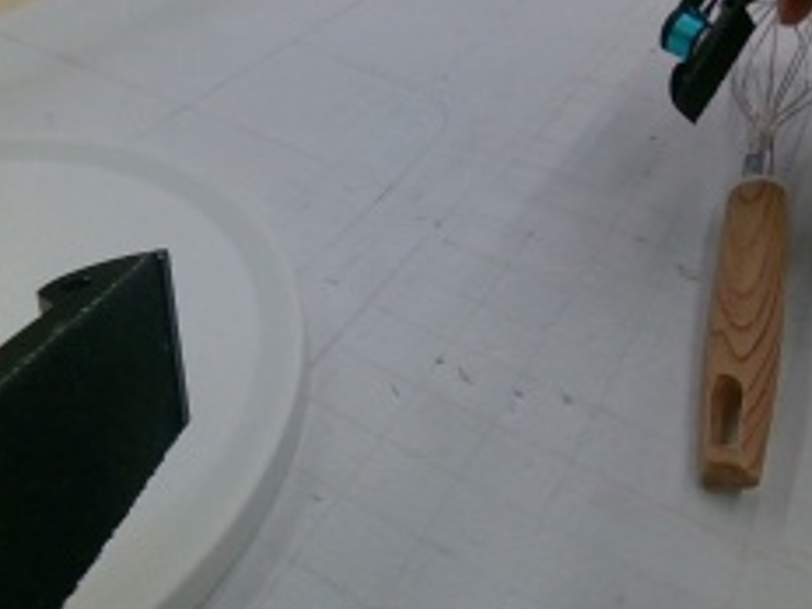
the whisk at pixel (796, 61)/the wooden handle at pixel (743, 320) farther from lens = The whisk
